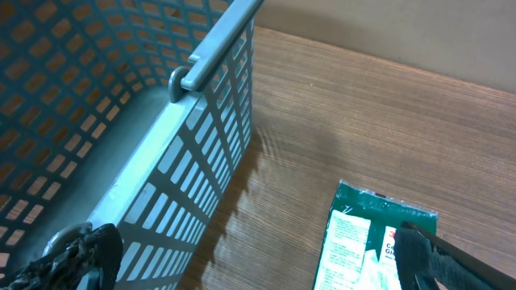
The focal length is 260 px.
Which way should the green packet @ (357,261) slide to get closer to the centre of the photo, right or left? left
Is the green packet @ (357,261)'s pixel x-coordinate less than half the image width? no
